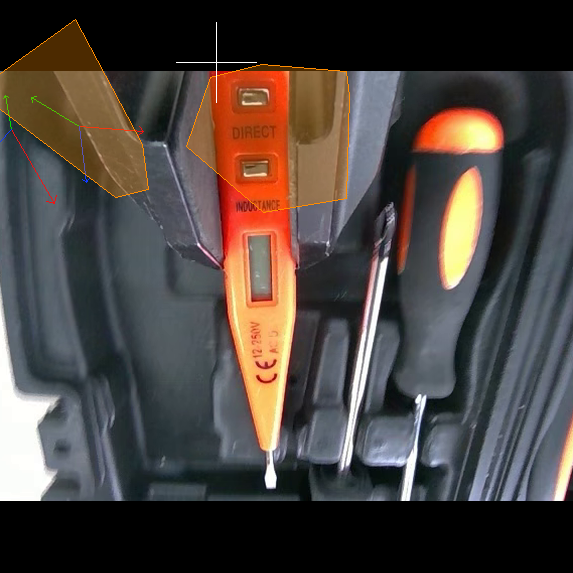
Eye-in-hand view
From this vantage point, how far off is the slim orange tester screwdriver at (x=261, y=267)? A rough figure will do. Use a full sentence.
The distance from the camera to the slim orange tester screwdriver at (x=261, y=267) is 94 millimetres.
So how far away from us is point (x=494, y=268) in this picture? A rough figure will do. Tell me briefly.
In camera coordinates, point (x=494, y=268) has a depth of 113 millimetres.
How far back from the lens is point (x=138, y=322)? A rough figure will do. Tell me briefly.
Point (x=138, y=322) is at a depth of 129 millimetres.
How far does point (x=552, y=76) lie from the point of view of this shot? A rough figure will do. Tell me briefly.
The range from the camera to point (x=552, y=76) is 91 millimetres.
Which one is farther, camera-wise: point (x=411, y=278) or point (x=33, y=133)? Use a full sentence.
Between point (x=411, y=278) and point (x=33, y=133), the one lying at greater depth is point (x=411, y=278).
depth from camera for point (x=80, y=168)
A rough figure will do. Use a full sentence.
The estimated depth of point (x=80, y=168) from the camera is 103 millimetres.
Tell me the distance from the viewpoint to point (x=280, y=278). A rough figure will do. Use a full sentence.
The distance between the camera and point (x=280, y=278) comes out to 95 millimetres.
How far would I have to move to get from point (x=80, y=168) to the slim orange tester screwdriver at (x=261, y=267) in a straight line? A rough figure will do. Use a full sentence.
Point (x=80, y=168) and the slim orange tester screwdriver at (x=261, y=267) sit about 56 millimetres from each other.
